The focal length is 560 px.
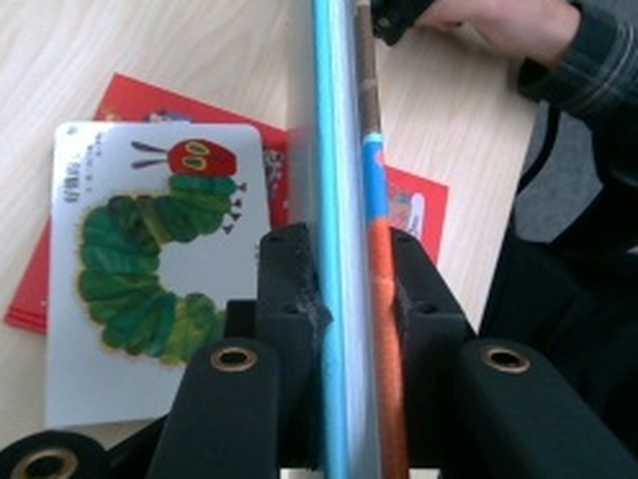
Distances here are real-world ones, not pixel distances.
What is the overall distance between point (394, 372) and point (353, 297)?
0.012m

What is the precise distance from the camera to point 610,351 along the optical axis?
0.447 meters

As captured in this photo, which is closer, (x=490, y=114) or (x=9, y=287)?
(x=9, y=287)

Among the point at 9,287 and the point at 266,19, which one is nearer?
the point at 9,287

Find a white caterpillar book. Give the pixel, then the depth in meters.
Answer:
(155, 271), 0.327 meters

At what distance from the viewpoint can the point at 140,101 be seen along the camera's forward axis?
363 millimetres

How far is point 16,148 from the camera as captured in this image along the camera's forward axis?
1.123 ft

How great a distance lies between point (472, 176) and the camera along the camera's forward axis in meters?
0.428

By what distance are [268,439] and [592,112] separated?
0.449 metres

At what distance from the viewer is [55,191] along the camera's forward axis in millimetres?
329

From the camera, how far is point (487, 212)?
421 millimetres

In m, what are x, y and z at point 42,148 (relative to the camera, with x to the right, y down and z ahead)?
(-0.178, -0.059, 0.347)

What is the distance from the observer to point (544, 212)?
1347mm

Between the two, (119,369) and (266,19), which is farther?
(266,19)

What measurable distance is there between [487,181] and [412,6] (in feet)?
0.481

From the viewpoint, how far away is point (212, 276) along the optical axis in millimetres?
334

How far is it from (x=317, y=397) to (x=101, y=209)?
28.8cm

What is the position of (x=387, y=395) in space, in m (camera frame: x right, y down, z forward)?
(0.009, 0.021, 0.075)
